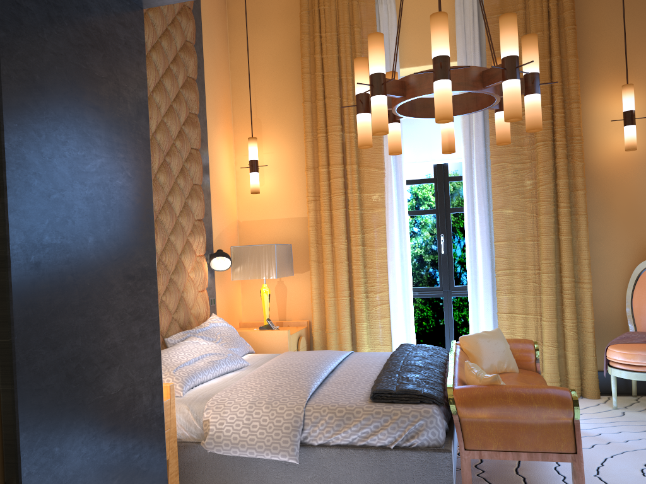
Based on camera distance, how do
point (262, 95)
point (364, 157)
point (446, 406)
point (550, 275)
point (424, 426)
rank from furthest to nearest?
1. point (262, 95)
2. point (364, 157)
3. point (550, 275)
4. point (446, 406)
5. point (424, 426)

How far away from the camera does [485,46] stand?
4.95 m

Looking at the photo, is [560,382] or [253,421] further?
[560,382]

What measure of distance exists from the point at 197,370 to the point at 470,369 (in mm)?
1641

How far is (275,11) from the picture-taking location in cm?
547

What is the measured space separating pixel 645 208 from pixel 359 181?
7.99 feet

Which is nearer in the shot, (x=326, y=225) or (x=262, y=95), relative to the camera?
(x=326, y=225)

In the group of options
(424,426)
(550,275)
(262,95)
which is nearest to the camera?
(424,426)

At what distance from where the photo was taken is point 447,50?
2.75m

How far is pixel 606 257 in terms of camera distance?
188 inches

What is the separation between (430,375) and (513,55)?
178 cm

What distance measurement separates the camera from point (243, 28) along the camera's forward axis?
5555 mm

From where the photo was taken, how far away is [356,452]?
281 centimetres

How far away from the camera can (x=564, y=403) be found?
2682 millimetres

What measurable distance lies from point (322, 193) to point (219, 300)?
1.36 metres

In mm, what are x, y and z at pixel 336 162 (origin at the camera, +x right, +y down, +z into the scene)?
(124, -832, 5115)

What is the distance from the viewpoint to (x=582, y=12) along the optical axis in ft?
15.8

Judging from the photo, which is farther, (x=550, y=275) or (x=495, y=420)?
(x=550, y=275)

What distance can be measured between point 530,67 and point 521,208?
1.91 m

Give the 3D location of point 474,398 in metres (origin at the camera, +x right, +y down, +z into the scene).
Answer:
(0.75, 0.72, 2.78)

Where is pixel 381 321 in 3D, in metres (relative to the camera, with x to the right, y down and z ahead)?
(0.53, 0.62, 5.12)

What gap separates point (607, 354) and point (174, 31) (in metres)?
4.19

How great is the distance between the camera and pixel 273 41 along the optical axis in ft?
18.0
